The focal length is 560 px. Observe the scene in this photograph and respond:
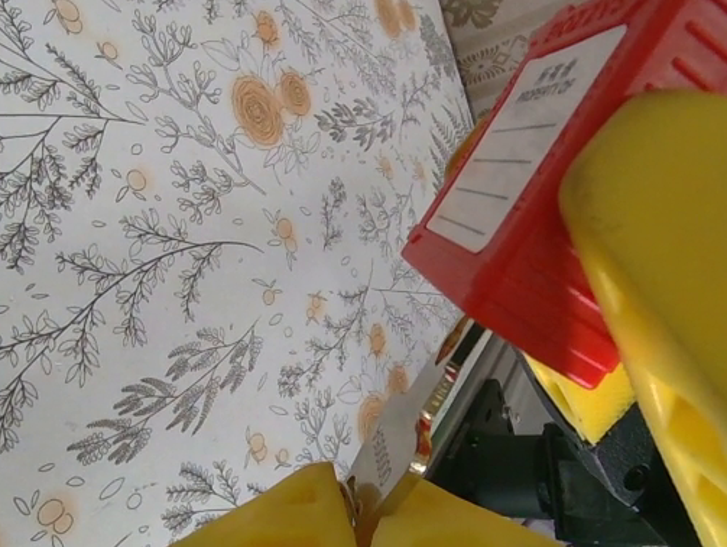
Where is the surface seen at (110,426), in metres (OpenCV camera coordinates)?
(-0.095, 0.057, 0.208)

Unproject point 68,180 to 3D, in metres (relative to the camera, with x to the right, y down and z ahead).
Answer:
(-0.111, -0.035, 0.211)

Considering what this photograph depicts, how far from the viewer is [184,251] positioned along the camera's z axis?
0.251 m

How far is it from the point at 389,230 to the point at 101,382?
247 millimetres

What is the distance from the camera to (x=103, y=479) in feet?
0.661

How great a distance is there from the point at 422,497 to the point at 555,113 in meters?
0.054

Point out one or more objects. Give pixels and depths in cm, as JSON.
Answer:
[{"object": "key", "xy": [383, 453], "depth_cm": 8.3}]

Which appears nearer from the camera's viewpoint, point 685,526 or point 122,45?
point 685,526

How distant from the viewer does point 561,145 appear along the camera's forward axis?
0.061 meters

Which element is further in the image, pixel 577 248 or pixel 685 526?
pixel 685 526

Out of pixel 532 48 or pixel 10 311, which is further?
pixel 10 311

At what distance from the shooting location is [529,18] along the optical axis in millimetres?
595

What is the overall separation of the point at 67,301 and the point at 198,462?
3.47 inches

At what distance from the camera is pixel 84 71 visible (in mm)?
224

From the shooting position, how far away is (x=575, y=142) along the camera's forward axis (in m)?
0.060

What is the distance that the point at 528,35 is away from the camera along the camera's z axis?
60.2 cm

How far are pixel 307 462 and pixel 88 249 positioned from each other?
15.8 centimetres

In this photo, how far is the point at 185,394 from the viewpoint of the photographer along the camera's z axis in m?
0.239
